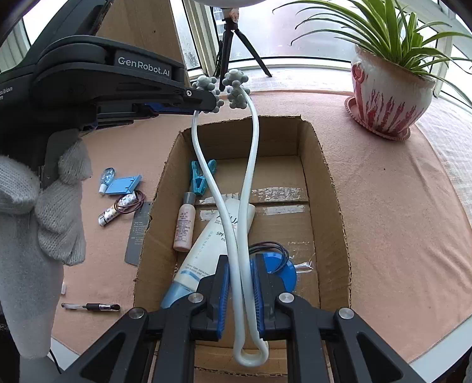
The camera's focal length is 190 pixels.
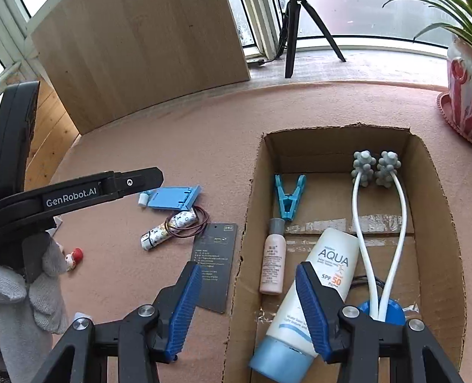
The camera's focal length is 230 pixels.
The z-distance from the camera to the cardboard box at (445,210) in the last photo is 0.129 meters.
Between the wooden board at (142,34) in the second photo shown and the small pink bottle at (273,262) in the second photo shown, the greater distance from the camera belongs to the wooden board.
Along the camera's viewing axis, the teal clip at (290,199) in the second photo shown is 0.226 meters out.
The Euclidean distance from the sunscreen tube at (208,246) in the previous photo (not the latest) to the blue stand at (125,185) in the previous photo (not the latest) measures 0.202 meters.
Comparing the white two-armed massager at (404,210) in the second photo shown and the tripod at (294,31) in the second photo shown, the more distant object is the tripod.
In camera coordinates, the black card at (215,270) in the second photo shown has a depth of 0.229 meters.
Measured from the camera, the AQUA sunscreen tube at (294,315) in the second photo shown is 0.149 meters away.
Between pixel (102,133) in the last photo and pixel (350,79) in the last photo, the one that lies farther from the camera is pixel (102,133) in the last photo.
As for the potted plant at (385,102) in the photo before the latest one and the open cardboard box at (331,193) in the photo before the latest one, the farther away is the potted plant.
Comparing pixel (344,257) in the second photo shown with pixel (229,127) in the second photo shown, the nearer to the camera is pixel (344,257) in the second photo shown.
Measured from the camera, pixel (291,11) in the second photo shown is 0.321 meters away.
